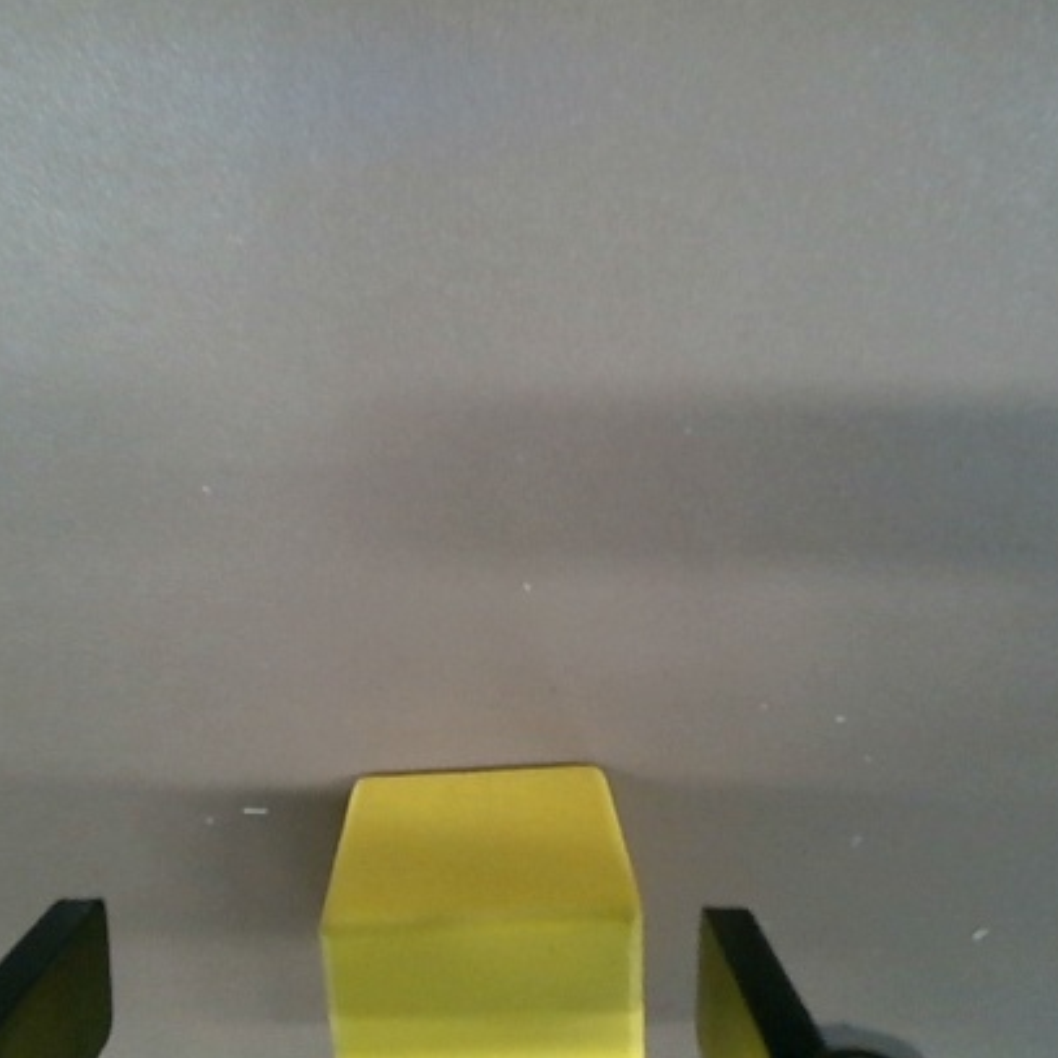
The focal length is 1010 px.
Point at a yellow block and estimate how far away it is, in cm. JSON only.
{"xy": [482, 911], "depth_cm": 15.8}
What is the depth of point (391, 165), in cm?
17.3
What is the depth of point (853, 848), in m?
0.207
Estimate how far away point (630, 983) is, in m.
0.158
